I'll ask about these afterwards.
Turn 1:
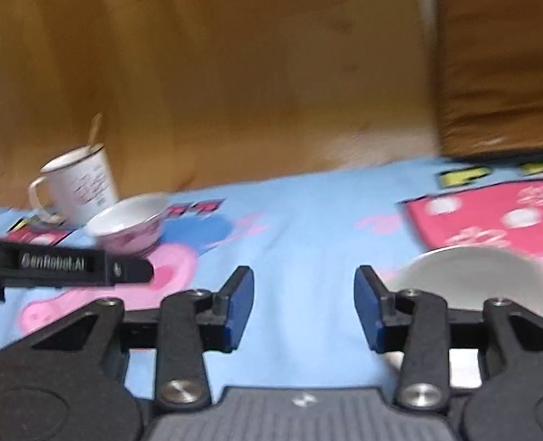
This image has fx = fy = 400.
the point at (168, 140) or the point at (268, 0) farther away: The point at (168, 140)
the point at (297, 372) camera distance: 0.220m
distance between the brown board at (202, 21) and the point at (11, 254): 0.412m
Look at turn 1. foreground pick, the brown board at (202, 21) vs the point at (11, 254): The point at (11, 254)
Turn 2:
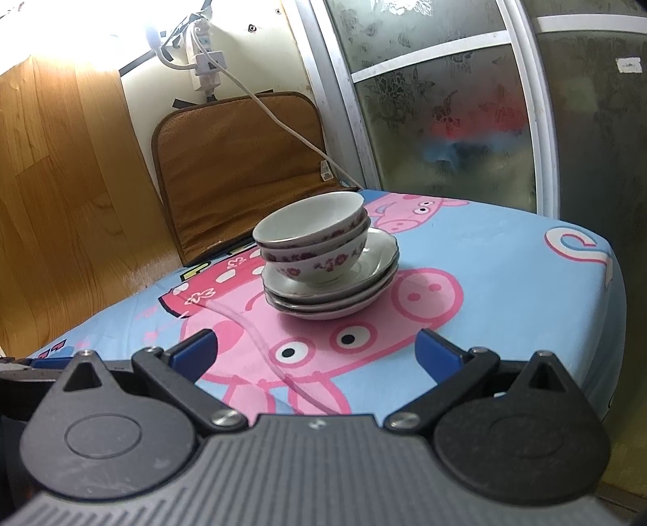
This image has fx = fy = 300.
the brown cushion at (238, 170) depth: 0.576m
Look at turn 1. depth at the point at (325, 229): 0.354m
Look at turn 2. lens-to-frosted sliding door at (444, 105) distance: 0.465m
